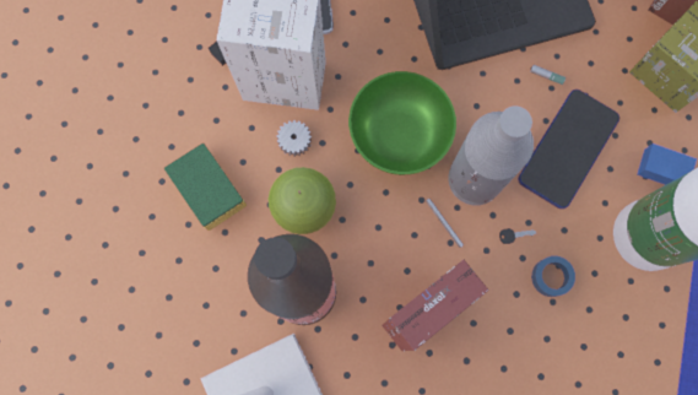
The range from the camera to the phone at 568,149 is 810 millimetres.
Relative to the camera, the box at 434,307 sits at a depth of 613 millimetres.
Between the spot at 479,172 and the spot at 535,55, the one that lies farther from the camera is the spot at 535,55.
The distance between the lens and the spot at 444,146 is 792 millimetres.
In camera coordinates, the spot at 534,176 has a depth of 803 millimetres.
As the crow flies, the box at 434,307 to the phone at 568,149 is 319 millimetres.
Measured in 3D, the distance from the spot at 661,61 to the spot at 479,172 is 290 millimetres.
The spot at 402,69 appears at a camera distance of 844 millimetres.
